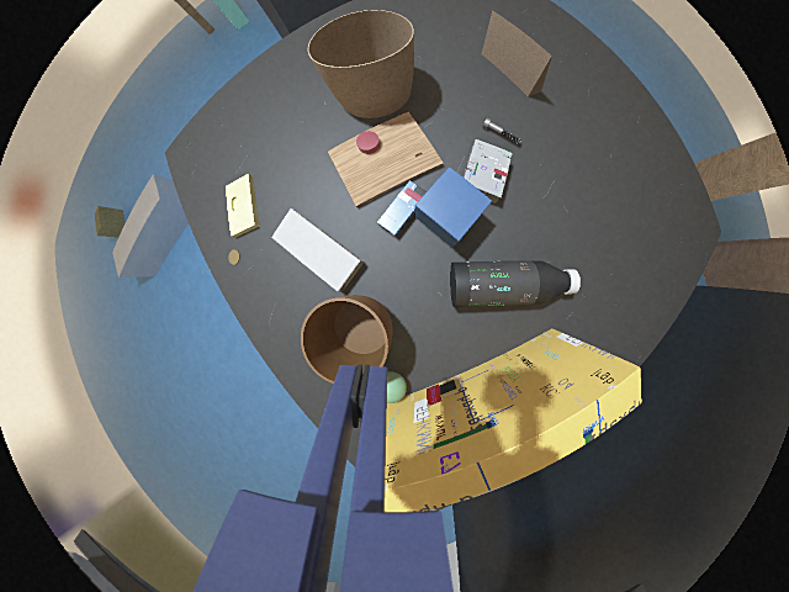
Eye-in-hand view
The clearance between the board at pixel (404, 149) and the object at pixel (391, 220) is 0.2 inches.
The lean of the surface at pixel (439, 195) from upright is 90°.
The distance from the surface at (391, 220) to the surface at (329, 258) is 3.3 inches.
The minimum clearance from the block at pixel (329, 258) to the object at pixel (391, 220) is 1.8 inches.
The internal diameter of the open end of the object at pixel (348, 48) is 4.6 inches.
